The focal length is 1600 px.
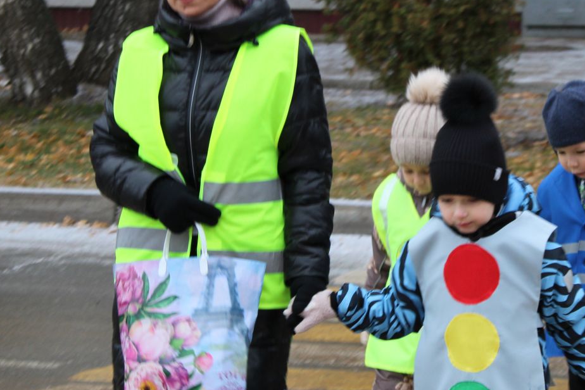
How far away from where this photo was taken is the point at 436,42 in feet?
39.7

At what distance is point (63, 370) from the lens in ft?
24.9

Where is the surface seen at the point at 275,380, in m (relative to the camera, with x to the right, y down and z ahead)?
(-0.04, 0.48, 4.12)

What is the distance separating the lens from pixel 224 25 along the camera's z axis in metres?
4.04

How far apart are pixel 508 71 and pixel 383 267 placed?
24.3 feet

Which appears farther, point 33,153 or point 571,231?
point 33,153

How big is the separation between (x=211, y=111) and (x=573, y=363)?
115 cm

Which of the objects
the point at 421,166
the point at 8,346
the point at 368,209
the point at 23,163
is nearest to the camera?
the point at 421,166

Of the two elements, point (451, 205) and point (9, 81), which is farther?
point (9, 81)

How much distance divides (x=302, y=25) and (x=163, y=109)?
53.1ft

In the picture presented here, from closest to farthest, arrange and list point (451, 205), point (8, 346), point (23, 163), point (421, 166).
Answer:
point (451, 205), point (421, 166), point (8, 346), point (23, 163)

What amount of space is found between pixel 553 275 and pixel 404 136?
3.34 feet

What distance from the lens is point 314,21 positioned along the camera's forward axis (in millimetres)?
21101

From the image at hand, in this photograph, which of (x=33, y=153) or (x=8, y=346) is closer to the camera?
(x=8, y=346)

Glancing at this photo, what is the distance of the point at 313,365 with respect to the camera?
759 cm

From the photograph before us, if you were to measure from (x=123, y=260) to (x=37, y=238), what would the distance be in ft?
24.2

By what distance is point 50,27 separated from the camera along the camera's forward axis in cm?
1496

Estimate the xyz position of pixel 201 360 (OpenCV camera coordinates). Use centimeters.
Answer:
(-22, 41, 392)

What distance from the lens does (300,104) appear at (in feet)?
13.5

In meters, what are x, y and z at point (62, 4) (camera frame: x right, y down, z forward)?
(-3.15, -2.62, 22.09)

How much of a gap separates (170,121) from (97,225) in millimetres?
7685

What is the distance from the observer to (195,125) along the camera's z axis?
405 cm

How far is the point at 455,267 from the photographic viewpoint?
4018mm
